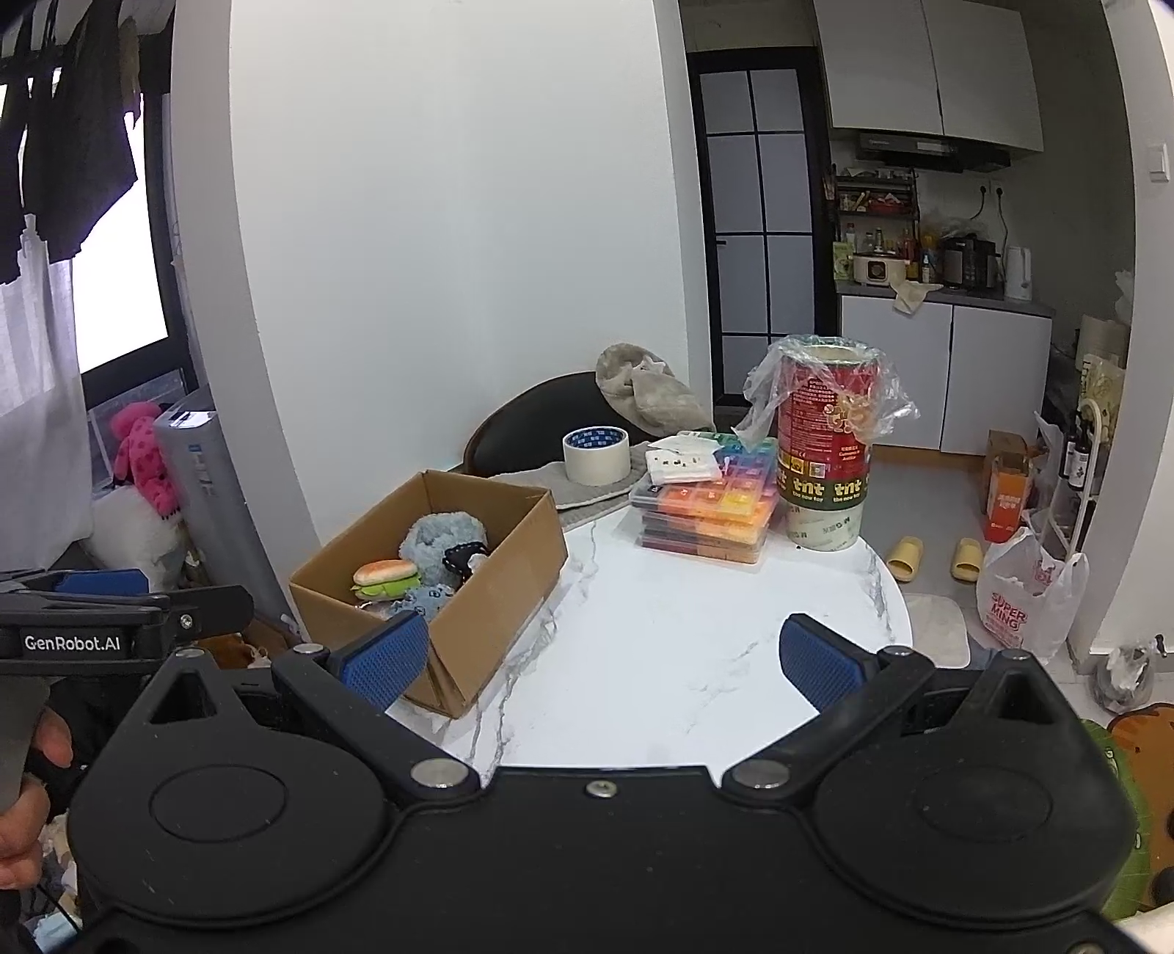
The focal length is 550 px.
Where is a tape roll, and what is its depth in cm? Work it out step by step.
Pixel: (596, 455)
Endpoints: (564, 459), (629, 453)
Size in the image = sqrt((629 - 564)**2 + (459 - 453)**2) = 65 px
Real size ~ 8.3 cm
Depth = focal length * real size / size in the image = 550 * 8.3 / 65 = 70.2 cm
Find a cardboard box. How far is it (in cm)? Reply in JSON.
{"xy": [475, 630], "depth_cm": 38.2}
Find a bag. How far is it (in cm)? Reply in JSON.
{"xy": [1029, 594], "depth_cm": 103.5}
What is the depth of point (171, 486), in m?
1.316
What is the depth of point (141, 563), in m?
1.243
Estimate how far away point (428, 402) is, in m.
1.071
